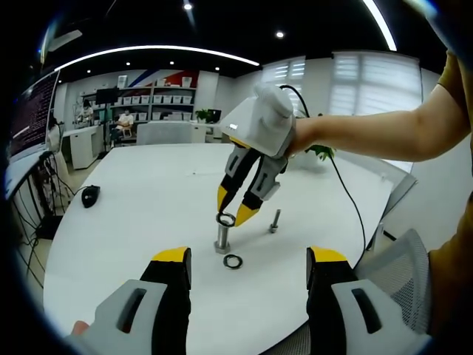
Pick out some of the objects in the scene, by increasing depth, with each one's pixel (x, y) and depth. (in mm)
- silver metal bolt: [273, 226], 351 mm
- gray office chair: [163, 132], 1027 mm
- white window blind: [290, 71], 2994 mm
- white storage bin: [145, 99], 3919 mm
- white storage bin: [157, 99], 4131 mm
- white storage bin: [186, 81], 4494 mm

